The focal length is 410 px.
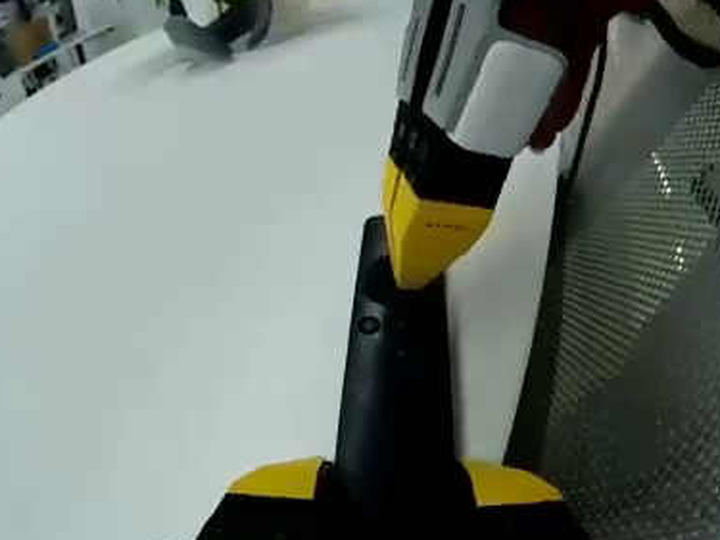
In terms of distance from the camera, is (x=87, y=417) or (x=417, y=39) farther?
(x=87, y=417)

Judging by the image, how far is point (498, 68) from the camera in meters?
0.079

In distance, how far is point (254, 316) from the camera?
17.7 cm

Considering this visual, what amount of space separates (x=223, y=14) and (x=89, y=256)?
0.514 metres

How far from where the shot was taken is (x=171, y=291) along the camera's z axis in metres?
0.192

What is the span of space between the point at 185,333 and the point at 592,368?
17.6 centimetres

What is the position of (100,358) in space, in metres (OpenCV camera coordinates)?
(-0.126, 0.043, 0.164)

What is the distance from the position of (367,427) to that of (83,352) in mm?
151

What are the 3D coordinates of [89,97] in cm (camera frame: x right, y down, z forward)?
(-44.8, -27.1, 50.8)

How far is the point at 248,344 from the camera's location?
167 mm

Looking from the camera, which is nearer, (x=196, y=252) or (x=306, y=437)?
(x=306, y=437)

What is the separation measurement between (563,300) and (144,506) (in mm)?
200

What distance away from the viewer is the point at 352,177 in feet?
0.818

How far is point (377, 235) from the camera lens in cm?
18.2

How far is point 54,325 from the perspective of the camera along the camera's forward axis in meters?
0.181

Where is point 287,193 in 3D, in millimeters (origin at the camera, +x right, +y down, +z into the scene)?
(-45, -46, 243)

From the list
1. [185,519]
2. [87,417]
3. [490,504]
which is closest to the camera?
[490,504]

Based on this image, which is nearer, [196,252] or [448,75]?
[448,75]

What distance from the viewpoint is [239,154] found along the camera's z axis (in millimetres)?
285

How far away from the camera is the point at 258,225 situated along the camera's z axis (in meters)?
0.223

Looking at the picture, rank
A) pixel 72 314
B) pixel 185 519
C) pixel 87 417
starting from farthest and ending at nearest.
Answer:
1. pixel 72 314
2. pixel 87 417
3. pixel 185 519

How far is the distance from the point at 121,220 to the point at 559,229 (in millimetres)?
279

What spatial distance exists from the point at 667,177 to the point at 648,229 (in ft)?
0.094
